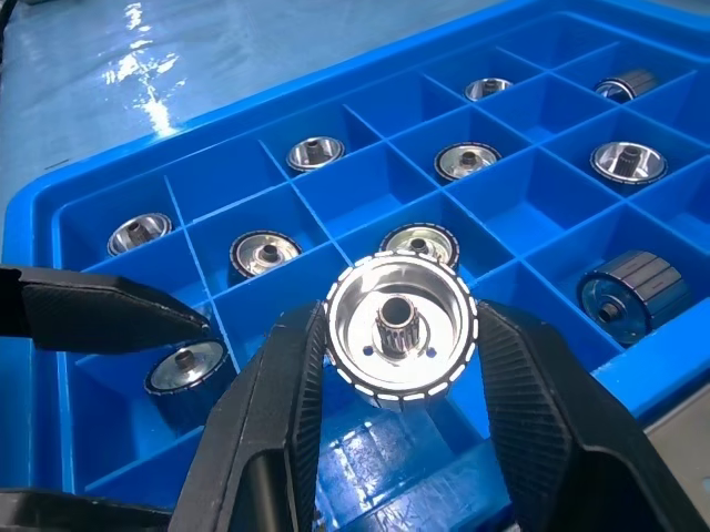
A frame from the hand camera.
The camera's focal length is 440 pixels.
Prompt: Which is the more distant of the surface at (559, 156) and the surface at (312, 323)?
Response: The surface at (559, 156)

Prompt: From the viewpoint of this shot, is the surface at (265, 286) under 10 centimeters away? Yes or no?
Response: No

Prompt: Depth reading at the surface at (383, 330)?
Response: 10.0 centimeters

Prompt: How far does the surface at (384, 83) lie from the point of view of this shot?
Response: 25.8 centimeters

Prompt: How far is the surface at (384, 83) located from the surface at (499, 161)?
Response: 9.2 centimeters

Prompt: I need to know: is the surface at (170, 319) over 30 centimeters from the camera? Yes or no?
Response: No

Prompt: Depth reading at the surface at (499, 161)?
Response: 20.7 centimeters

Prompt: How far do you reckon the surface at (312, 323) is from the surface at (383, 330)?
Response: 1.9 centimeters

